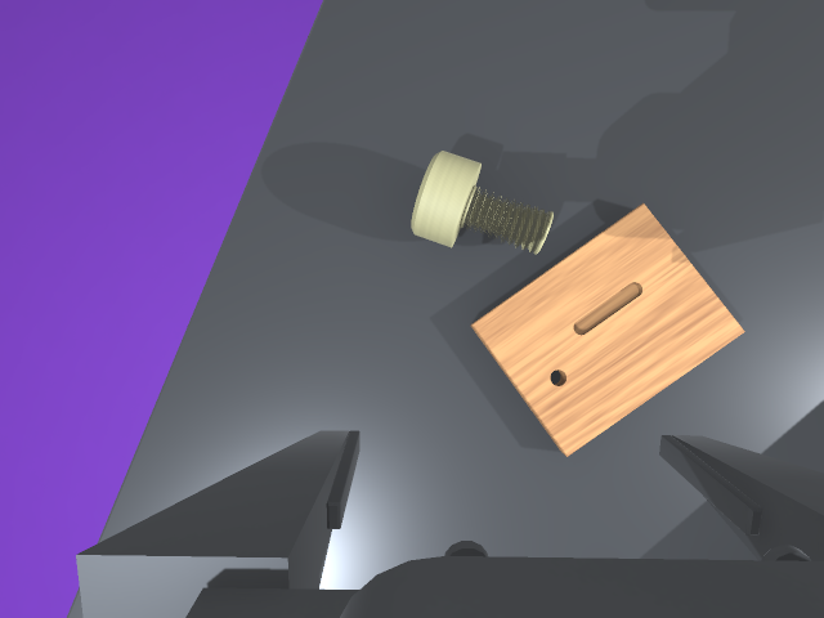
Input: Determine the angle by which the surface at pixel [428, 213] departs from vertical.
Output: Around 50°
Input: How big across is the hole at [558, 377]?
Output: Around 0.7cm
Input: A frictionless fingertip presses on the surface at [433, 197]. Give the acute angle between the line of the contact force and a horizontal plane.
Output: Around 71°
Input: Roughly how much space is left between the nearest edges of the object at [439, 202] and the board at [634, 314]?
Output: Around 1.0cm
